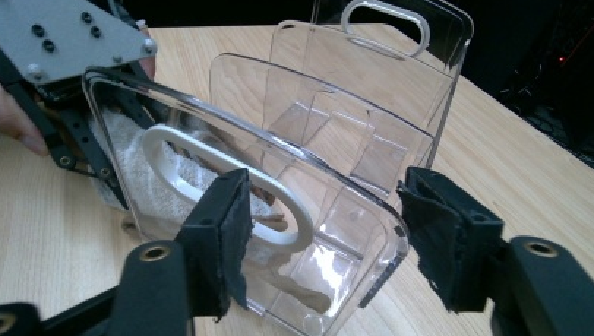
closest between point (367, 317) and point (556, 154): Point (367, 317)
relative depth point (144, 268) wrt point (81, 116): -14 centimetres
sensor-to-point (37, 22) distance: 14 centimetres
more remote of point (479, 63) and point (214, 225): Point (479, 63)
